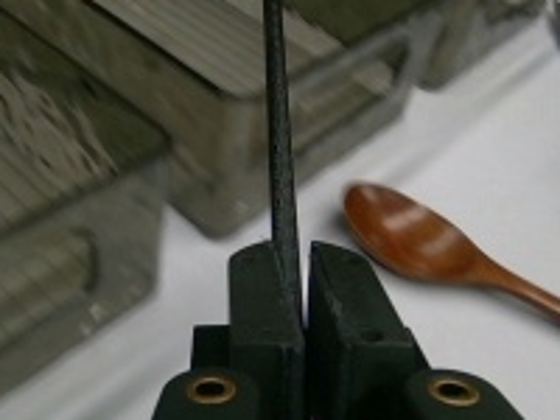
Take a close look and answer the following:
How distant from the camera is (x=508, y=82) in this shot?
1.275 ft

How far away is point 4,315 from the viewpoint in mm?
173

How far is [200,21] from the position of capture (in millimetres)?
383

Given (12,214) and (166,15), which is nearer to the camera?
(12,214)

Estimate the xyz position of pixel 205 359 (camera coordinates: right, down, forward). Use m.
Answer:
(-0.010, 0.021, 0.083)

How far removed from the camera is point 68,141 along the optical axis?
0.785ft

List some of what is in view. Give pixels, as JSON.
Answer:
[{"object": "black chopstick", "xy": [273, 99]}]

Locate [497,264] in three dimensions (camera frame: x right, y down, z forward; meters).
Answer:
(0.092, 0.024, 0.265)

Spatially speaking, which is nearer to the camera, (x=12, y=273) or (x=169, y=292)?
(x=12, y=273)

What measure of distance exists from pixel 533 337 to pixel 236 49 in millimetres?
227

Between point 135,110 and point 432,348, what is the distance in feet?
0.485

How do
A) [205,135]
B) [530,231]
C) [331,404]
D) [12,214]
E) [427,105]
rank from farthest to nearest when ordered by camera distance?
[427,105], [530,231], [12,214], [205,135], [331,404]

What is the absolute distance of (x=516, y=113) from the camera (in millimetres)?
367

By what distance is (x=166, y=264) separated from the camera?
9.91 inches

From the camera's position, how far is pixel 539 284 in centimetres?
27.9

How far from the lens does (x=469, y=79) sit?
0.384 m

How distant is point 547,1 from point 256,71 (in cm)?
22.1
